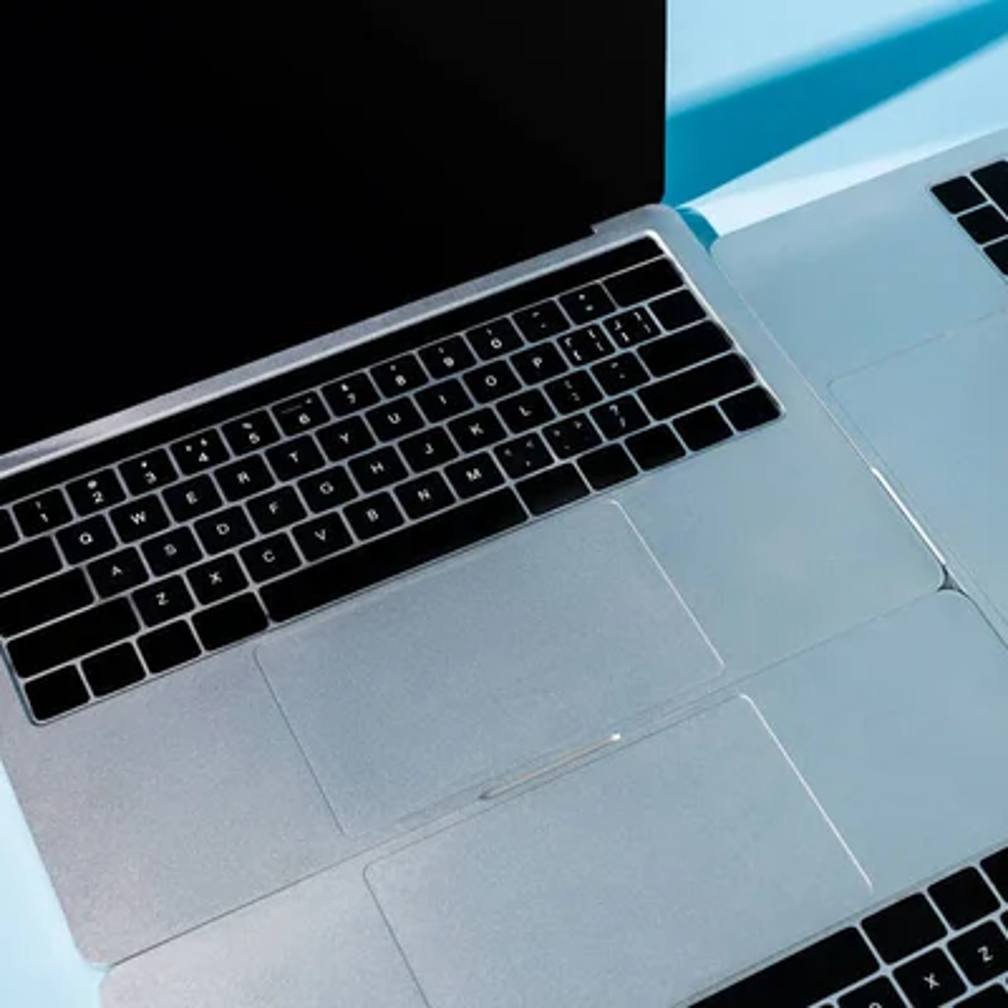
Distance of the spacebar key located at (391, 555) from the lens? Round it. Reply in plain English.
The camera is 94 centimetres from the spacebar key located at (391, 555).
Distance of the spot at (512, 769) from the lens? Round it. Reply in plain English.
The camera is 90 centimetres from the spot at (512, 769).
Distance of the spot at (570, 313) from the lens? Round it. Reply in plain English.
The camera is 100 centimetres from the spot at (570, 313).
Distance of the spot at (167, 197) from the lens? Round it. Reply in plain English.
The camera is 93 centimetres from the spot at (167, 197).
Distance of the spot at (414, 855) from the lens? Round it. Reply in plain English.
The camera is 88 centimetres from the spot at (414, 855).
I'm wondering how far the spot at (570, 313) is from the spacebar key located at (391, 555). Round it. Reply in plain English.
Roughly 12 centimetres.
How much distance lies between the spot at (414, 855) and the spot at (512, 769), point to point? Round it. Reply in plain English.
Approximately 4 centimetres.
